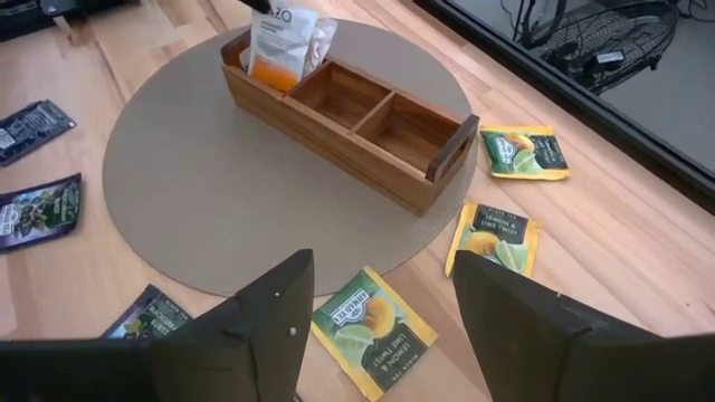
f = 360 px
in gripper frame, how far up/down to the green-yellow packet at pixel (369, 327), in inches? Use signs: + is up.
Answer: -4.9
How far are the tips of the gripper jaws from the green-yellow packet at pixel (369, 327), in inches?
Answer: 6.8
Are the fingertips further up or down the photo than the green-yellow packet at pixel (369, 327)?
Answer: up
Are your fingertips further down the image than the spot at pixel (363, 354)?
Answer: no
